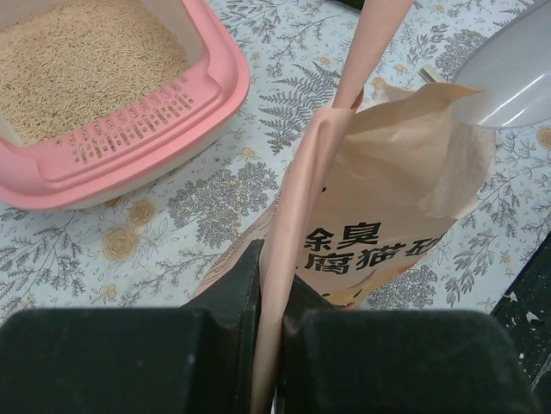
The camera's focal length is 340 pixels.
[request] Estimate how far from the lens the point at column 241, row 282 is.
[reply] 9.7 centimeters
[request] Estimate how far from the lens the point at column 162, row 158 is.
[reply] 31.4 centimeters
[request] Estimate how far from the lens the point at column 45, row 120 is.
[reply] 39.9 centimeters
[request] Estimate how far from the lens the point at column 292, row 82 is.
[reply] 45.5 centimeters
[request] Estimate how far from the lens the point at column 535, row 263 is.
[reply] 39.0 centimeters
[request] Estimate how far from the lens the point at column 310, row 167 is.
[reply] 9.1 centimeters
